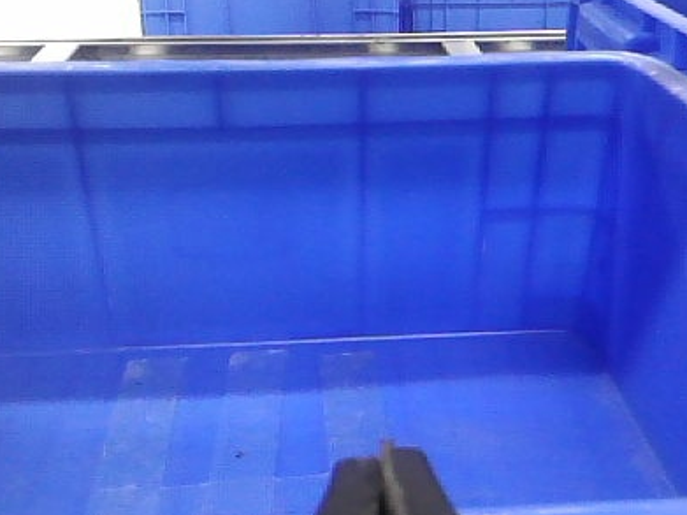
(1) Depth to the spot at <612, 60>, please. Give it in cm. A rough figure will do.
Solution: 40 cm
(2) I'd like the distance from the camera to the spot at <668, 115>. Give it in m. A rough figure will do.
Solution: 0.37 m
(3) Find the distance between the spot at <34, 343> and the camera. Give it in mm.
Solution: 455 mm
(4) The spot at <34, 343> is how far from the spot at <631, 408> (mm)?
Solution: 304 mm
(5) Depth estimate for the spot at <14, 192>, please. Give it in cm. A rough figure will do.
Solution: 42 cm
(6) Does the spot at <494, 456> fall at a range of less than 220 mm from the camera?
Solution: no
